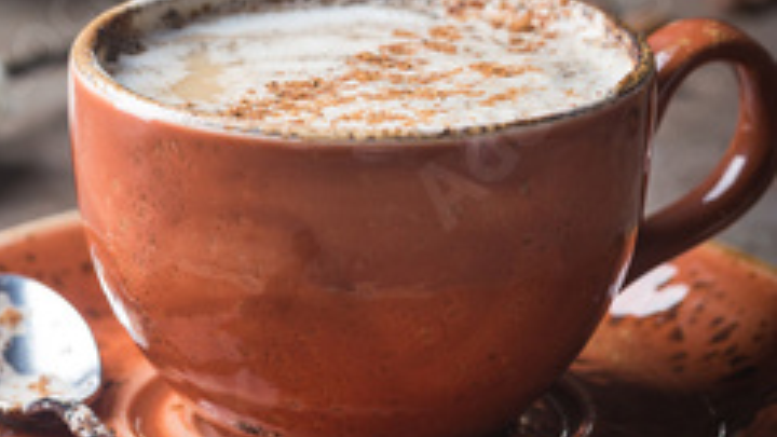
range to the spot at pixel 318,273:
532 mm
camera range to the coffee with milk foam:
562 mm
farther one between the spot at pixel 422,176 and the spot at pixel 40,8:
the spot at pixel 40,8
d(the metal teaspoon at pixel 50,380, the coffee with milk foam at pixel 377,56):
75 mm
